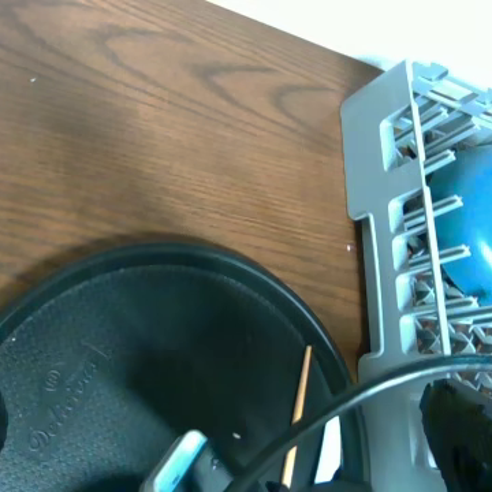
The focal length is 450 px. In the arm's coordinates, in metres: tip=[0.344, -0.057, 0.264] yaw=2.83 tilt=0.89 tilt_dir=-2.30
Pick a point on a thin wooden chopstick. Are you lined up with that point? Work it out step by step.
Thin wooden chopstick: at (309, 349)
Spot straight below the gripper: (50, 398)
Offset right in the image: about 0.231 m
Offset up in the image: about 0.047 m
Image right, in the arm's axes = (cos(yaw), sin(yaw)) = (cos(2.83), sin(2.83)) = (-0.952, 0.307)
Image up, in the arm's axes = (-sin(yaw), cos(yaw)) = (-0.307, -0.952)
Move = offset right * image right + offset up * image up = 0.231 * (-0.952, 0.307) + 0.047 * (-0.307, -0.952) = (-0.234, 0.026) m
New position = tip + move = (0.344, -0.057) + (-0.234, 0.026) = (0.110, -0.031) m
Length of the move = sqrt((-0.234)^2 + 0.026^2) = 0.235 m
Lined up (within 0.02 m)? 0.235 >= 0.02, so no
